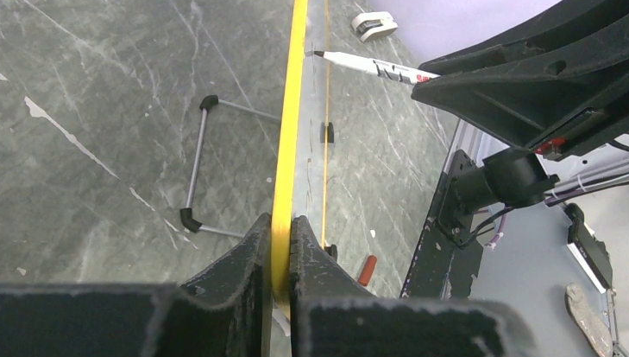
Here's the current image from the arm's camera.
Question: Can you see whether the spot at (59, 124) or the spot at (405, 295) is farther from the camera? Use a full sentence.
Answer: Between the spot at (59, 124) and the spot at (405, 295), the object deeper in the scene is the spot at (405, 295).

Question: What's the depth to the spot at (536, 303)? Tell me briefly.
Answer: The scene depth at the spot at (536, 303) is 66.9 centimetres.

Question: need distance the spot at (25, 306) to the spot at (405, 295)
Use a full sentence.
Answer: Going straight from the spot at (25, 306) to the spot at (405, 295) covers 48.9 centimetres.

Question: For my depth test, please say which of the spot at (25, 306) and the spot at (512, 69) is the farther object. Use a full sentence.
Answer: Measured from the camera, the farther of the spot at (25, 306) and the spot at (512, 69) is the spot at (512, 69).

